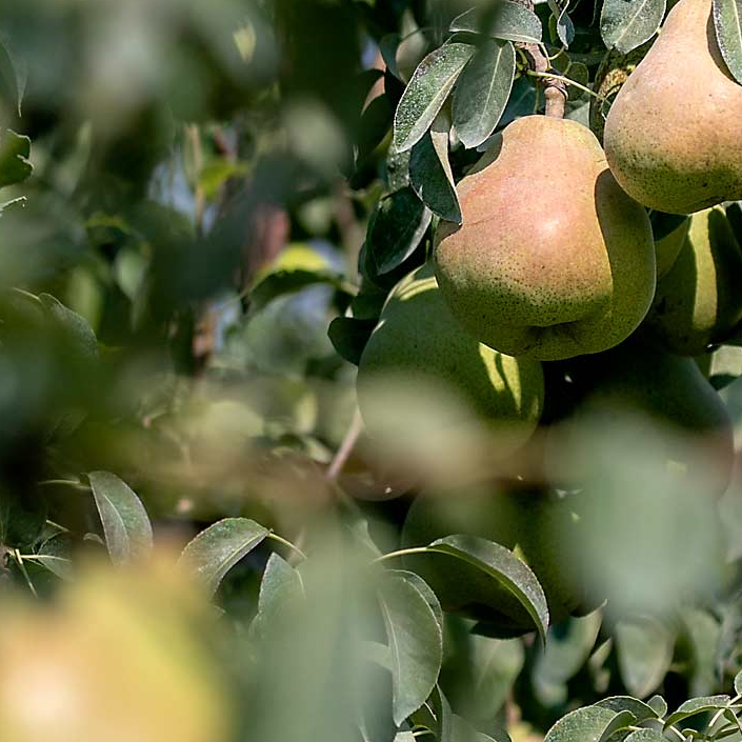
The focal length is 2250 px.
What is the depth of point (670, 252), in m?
0.911
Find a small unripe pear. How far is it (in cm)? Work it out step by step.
Pixel: (546, 247)
Edges: (527, 116), (565, 356)
Apparent span = sqrt((565 - 527)**2 + (356 - 116)**2) = 243 px
True span ~ 9.0 cm
Distance from the camera = focal length * true span / apparent span = 2250 * 9.0 / 243 = 83.3 cm
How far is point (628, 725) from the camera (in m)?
0.759
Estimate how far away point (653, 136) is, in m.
0.791
